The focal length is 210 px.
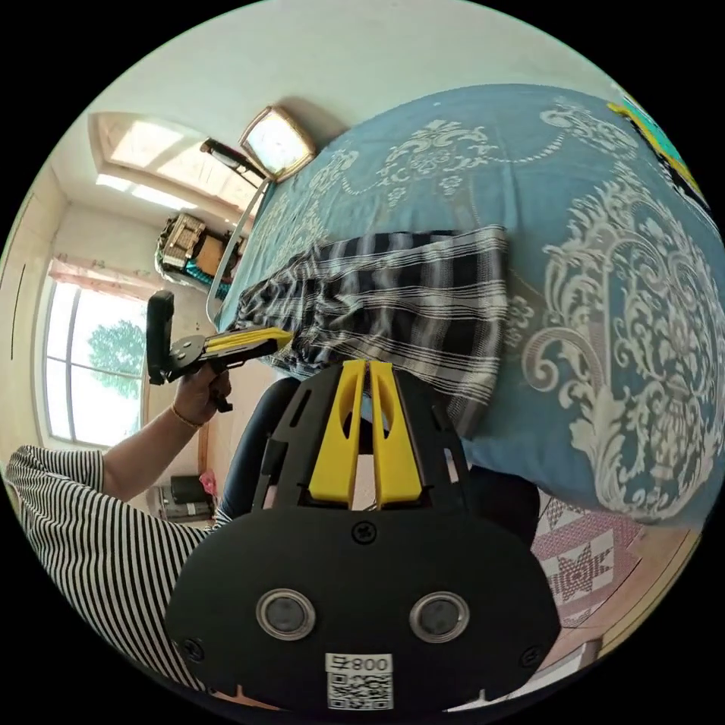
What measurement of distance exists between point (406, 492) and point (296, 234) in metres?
0.83

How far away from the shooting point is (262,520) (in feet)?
0.14

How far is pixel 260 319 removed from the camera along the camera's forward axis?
2.143 ft

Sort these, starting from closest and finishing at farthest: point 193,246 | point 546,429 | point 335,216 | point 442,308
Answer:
point 546,429, point 442,308, point 335,216, point 193,246

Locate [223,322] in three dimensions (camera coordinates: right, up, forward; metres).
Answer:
(-0.749, 0.221, 1.006)

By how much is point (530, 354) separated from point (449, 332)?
10.6 cm

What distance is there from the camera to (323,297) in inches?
16.99

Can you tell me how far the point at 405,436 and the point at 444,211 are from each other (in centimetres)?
40.5

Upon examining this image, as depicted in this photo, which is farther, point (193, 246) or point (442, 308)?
point (193, 246)

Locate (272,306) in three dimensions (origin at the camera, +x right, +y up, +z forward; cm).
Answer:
(-28.1, 17.7, 62.7)

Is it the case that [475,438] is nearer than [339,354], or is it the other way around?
[475,438]

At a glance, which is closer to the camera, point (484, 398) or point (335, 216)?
point (484, 398)

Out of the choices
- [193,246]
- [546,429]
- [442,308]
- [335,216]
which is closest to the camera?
[546,429]

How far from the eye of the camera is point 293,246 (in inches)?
26.02

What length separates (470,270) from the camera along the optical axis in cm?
25.5

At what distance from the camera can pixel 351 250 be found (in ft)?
1.42

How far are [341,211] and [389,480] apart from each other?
0.66 meters

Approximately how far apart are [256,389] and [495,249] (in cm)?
222.3

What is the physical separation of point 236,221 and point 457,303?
268.9 centimetres

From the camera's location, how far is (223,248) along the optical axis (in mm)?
2220

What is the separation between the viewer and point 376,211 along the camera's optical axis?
0.43 metres

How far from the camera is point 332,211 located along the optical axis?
554mm

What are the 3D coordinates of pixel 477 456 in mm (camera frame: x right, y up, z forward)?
(144, -117, 229)
